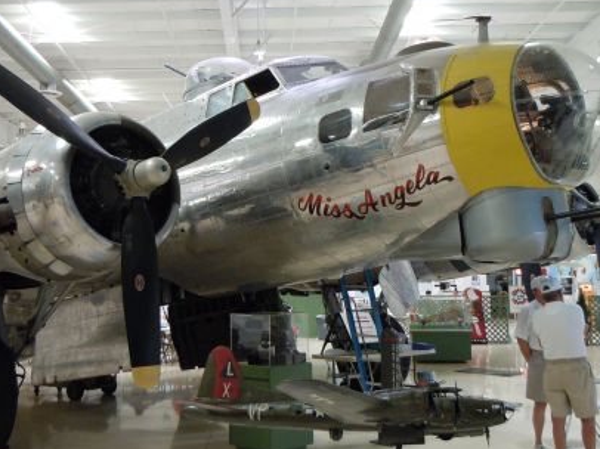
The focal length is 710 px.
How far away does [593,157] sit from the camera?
16.7 feet

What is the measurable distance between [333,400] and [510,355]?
13509 millimetres

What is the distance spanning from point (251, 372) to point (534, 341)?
2.93m

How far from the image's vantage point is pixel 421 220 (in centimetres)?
502

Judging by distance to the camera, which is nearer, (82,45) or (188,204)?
(188,204)

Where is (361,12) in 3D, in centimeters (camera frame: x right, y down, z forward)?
(124, -432, 1452)

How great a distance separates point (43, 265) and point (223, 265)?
1.62 metres

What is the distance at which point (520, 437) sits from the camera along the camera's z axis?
7.37 meters

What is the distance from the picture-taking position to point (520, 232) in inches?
193

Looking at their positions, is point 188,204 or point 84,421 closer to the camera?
point 188,204

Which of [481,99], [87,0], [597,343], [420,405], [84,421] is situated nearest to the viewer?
[420,405]

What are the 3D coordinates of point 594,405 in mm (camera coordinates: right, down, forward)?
(2354, 1452, 5890)

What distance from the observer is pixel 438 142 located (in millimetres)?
4793

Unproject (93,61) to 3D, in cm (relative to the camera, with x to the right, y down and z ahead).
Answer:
(-500, -397, 1682)

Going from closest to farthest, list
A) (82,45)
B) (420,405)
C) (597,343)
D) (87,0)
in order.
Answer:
1. (420,405)
2. (87,0)
3. (82,45)
4. (597,343)

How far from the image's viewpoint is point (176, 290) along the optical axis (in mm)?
7027

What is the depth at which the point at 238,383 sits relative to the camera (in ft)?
17.6

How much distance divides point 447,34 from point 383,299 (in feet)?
31.2

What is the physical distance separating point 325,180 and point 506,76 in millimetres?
1441

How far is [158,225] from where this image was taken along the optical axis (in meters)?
5.42

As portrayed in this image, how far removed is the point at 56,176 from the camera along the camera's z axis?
16.7ft

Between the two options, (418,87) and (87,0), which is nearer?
(418,87)

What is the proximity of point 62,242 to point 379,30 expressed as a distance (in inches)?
462
